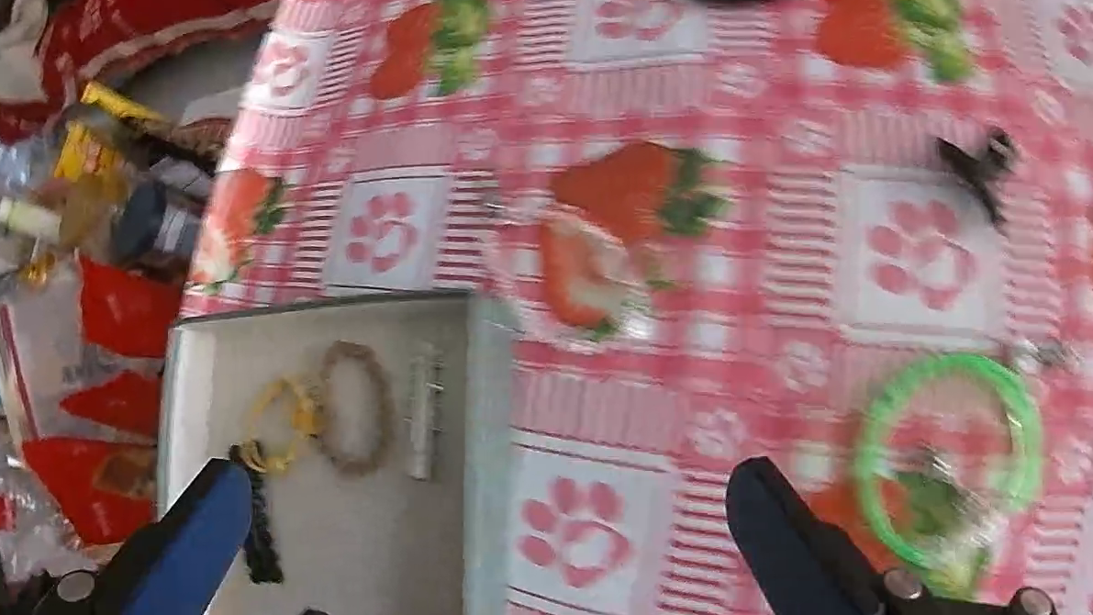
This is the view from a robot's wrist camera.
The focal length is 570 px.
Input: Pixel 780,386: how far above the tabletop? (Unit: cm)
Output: 0.0 cm
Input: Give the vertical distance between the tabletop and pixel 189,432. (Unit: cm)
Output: 2.2 cm
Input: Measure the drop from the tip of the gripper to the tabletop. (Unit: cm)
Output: 10.0 cm
